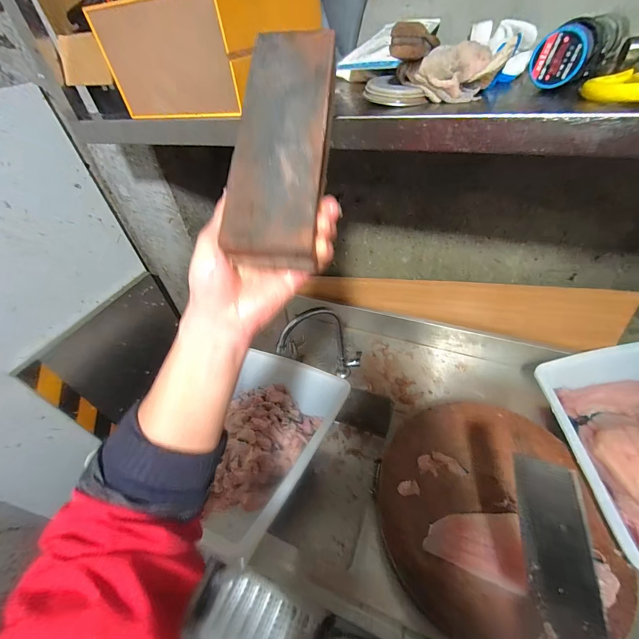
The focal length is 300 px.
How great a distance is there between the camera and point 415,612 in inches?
20.96

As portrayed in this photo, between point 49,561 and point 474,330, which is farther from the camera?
point 474,330

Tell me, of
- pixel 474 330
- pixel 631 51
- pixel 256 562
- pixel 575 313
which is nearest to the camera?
pixel 631 51

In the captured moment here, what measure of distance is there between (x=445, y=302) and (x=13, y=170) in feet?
3.73

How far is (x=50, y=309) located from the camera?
2.391 ft

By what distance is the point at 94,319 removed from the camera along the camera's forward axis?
81.4cm

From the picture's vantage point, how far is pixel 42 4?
42.9cm

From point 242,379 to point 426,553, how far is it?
26.36 inches

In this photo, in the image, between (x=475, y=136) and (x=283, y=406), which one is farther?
(x=283, y=406)

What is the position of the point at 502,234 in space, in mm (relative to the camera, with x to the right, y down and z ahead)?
(421, -195, 699)

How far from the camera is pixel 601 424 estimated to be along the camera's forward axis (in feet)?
2.25

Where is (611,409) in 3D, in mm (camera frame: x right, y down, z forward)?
(672, 207, 700)

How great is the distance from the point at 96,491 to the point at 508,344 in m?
0.97

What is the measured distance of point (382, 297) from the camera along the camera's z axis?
108.5 cm

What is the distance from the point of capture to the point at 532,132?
0.934ft

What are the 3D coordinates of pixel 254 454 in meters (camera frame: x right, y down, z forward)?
(-0.151, 0.313, 0.705)

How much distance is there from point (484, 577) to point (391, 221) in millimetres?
735

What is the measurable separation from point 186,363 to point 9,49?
0.80 metres

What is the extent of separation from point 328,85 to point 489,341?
854 millimetres

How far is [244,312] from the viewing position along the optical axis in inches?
10.10

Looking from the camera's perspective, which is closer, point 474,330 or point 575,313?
point 575,313

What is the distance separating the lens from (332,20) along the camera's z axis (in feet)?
1.76

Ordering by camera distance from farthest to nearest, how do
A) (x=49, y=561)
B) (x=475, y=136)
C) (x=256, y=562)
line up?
(x=256, y=562) → (x=475, y=136) → (x=49, y=561)
